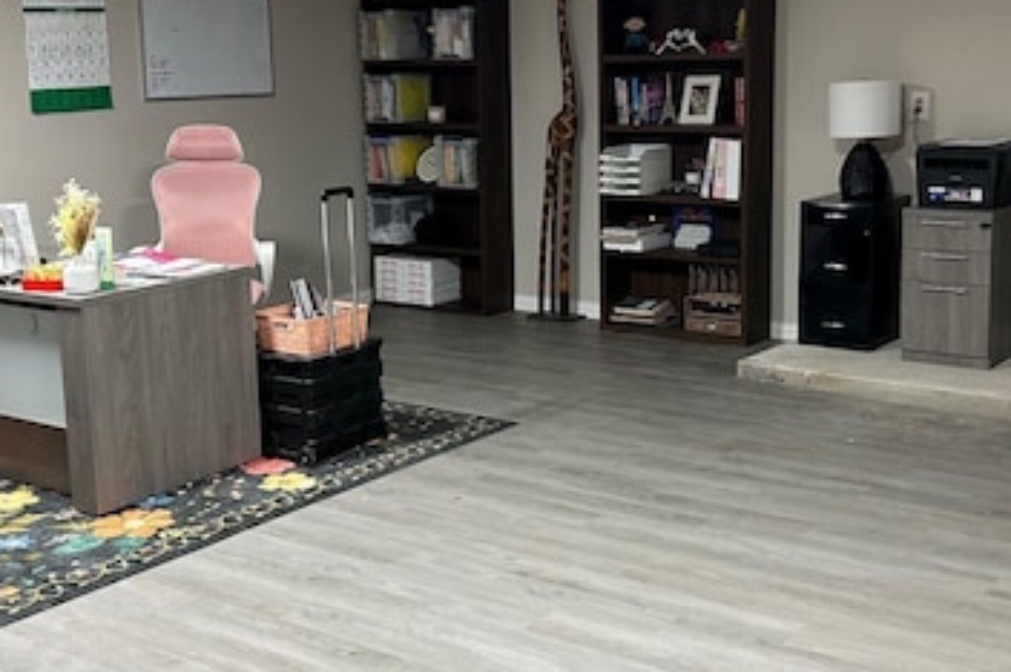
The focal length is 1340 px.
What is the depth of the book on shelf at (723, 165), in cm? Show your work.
Endpoints: (726, 137), (719, 200)
Physical size: about 32.0 cm
Size in pixels = sqrt((726 - 719)^2 + (200 - 137)^2) = 63 px
Distance from the camera = focal length * physical size / size in pixels = 1340 * 32.0 / 63 = 680.6 cm
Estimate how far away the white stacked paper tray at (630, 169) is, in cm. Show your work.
Endpoints: (598, 169), (672, 169)
Physical size: about 38.6 cm
Size in pixels = 672 - 598 = 74 px
Distance from the camera = focal length * physical size / size in pixels = 1340 * 38.6 / 74 = 699.0 cm
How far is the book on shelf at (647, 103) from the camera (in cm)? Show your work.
Endpoints: (612, 99), (674, 99)
Physical size: about 33.2 cm
Size in pixels = 674 - 612 = 62 px
Distance from the camera = focal length * physical size / size in pixels = 1340 * 33.2 / 62 = 717.5 cm
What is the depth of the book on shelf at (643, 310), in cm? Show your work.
Endpoints: (609, 312), (678, 312)
Physical size: about 37.2 cm
Size in pixels = 678 - 609 = 69 px
Distance from the camera = focal length * physical size / size in pixels = 1340 * 37.2 / 69 = 722.4 cm
